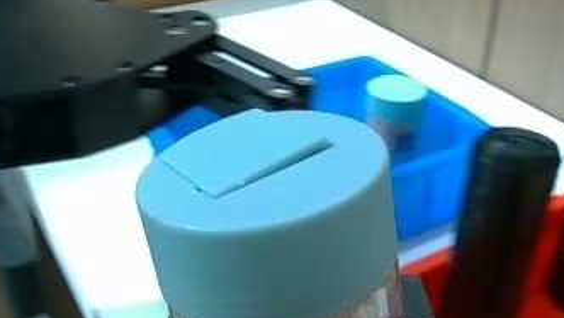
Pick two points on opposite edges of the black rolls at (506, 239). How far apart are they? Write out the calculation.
Actual size ≈ 3.8 cm
Endpoints: (458, 228), (534, 246)
Size in the image = √((534 - 458)² + (246 - 228)²) = 78 px
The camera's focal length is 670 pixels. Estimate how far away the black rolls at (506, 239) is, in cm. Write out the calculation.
Depth = focal length × actual size / size in the image = 670 × 3.8 / 78 = 32.6 cm
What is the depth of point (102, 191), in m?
0.552
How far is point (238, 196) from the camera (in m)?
0.110
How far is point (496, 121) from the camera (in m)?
0.681
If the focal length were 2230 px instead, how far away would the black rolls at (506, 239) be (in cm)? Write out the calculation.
Depth = focal length × actual size / size in the image = 2230 × 3.8 / 78 = 108.6 cm
